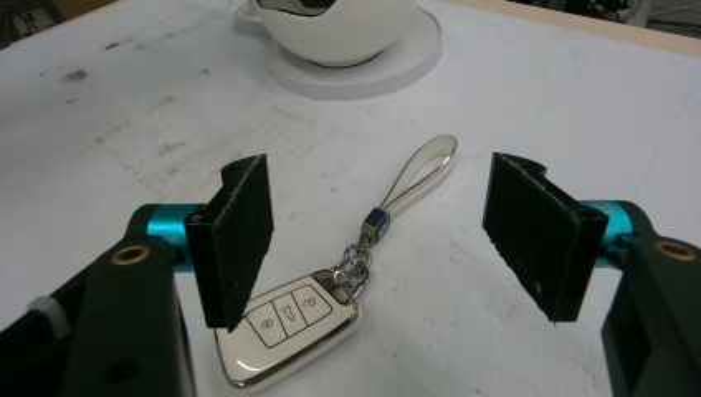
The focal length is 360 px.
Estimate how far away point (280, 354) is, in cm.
15.7
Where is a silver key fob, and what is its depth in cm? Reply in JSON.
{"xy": [303, 316], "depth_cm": 16.6}
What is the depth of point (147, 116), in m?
0.324
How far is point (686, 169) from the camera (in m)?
0.214
